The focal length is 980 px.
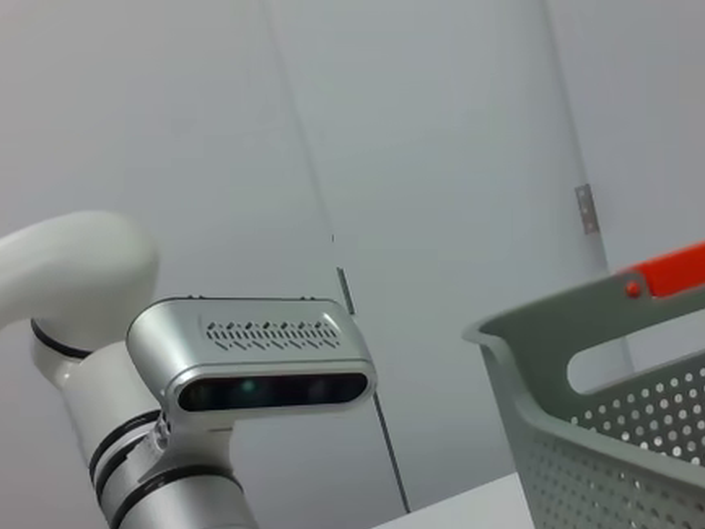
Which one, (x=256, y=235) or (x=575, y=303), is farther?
(x=256, y=235)

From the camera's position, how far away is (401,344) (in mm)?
959

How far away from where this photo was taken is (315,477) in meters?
0.96

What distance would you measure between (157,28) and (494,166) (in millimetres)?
341

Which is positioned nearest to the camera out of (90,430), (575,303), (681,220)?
(90,430)

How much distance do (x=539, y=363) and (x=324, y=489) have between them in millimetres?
434

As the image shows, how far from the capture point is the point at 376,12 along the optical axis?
0.93 meters

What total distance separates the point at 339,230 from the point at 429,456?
0.24 m

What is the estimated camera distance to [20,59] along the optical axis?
90.3 cm

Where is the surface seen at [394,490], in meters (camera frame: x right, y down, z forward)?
(0.042, 0.224, 0.970)

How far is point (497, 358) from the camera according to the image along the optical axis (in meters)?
0.50

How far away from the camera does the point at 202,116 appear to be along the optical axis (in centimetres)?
92.5

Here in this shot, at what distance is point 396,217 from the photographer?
0.95 metres

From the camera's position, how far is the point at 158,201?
3.036 feet

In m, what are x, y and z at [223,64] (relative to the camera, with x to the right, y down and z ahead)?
(-0.120, -0.186, 0.923)

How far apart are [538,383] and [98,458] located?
0.837 ft

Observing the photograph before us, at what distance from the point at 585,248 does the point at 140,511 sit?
1.988 ft

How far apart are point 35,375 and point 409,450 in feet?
1.20

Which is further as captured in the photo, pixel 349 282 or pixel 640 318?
pixel 349 282

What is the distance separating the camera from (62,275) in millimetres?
517

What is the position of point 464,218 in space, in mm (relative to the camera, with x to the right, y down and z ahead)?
(109, -44, 955)

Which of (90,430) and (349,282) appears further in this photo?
(349,282)

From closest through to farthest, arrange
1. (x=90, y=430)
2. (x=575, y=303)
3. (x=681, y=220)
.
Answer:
(x=90, y=430) < (x=575, y=303) < (x=681, y=220)
